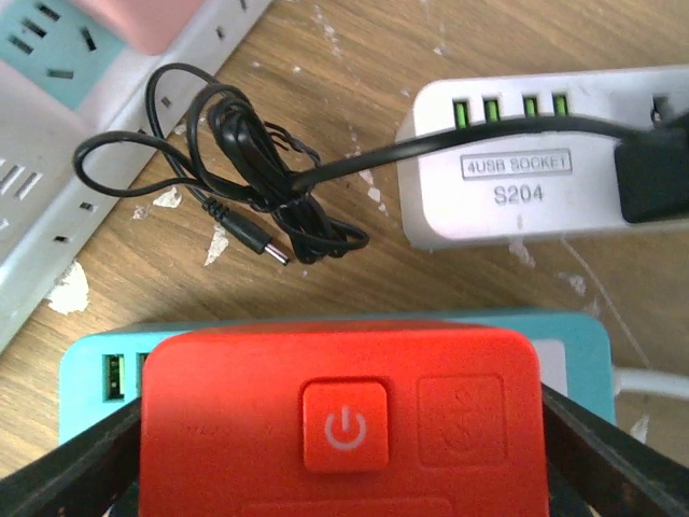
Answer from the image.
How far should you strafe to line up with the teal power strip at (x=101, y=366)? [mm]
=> left 69 mm
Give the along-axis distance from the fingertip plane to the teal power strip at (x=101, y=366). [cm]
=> 2.0 cm
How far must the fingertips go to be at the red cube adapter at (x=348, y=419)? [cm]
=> 3.8 cm
